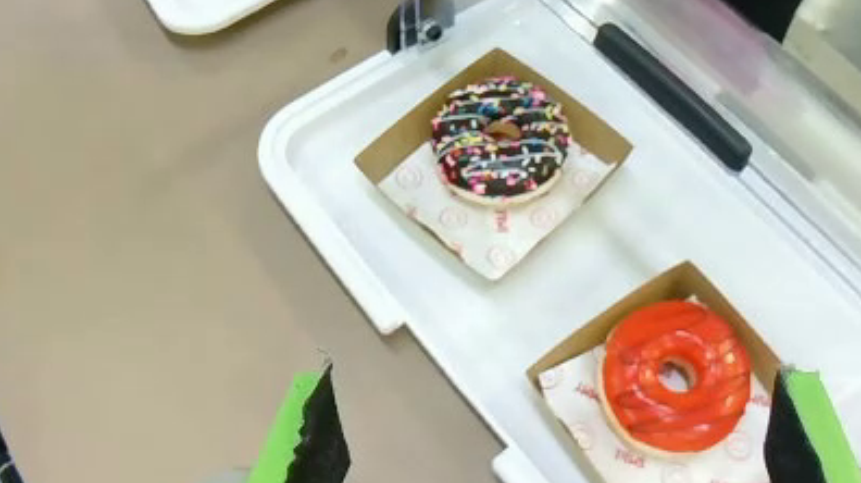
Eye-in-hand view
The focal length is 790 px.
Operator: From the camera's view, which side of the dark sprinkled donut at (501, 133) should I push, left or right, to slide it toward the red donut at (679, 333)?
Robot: Left
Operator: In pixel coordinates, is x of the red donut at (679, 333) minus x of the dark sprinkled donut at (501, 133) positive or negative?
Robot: Positive
